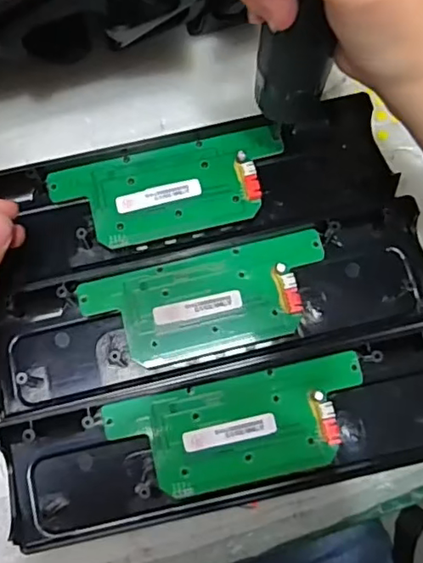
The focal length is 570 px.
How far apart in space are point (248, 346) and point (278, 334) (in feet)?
0.057

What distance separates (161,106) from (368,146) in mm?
127

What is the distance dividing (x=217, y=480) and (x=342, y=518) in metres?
0.072

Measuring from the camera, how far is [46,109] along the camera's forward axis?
352mm

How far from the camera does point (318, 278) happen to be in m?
0.325

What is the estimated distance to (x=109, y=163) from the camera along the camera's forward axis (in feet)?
1.097

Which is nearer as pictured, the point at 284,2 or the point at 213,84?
the point at 284,2

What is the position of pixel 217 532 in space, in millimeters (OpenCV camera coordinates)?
(3, 133, 300)

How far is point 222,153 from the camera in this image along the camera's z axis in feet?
1.104

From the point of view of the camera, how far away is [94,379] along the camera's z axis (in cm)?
31.1

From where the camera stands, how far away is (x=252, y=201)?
1.076ft

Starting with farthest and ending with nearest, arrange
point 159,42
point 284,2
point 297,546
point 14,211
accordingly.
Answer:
point 297,546 → point 159,42 → point 14,211 → point 284,2

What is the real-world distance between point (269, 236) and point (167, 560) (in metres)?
0.184

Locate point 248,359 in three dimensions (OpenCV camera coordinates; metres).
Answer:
(0.019, 0.042, 0.310)

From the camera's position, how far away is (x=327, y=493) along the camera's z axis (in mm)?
310

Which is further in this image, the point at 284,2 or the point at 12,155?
the point at 12,155

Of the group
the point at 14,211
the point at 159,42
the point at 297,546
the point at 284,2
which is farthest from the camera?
the point at 297,546

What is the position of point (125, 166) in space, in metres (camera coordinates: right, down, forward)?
(-0.051, -0.067, 0.334)

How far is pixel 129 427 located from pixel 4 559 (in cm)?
9.4

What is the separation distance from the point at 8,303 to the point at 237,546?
18.2cm

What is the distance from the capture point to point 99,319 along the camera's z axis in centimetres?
32.1

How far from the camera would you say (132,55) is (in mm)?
359

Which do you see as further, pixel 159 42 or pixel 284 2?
pixel 159 42
